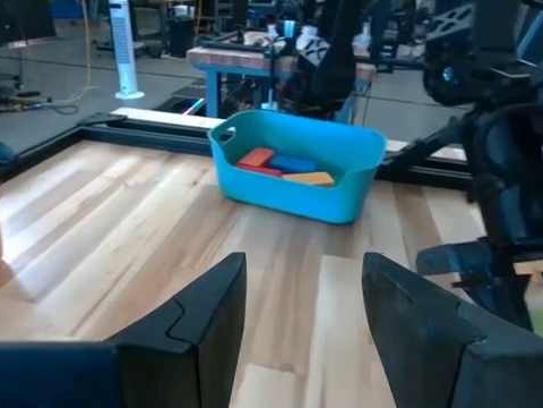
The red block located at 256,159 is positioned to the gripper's left.
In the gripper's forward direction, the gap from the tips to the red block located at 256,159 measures 39.3 cm.
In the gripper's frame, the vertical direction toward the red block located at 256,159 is down.
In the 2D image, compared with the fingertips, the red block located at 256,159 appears higher.
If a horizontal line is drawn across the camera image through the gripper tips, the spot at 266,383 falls below it.
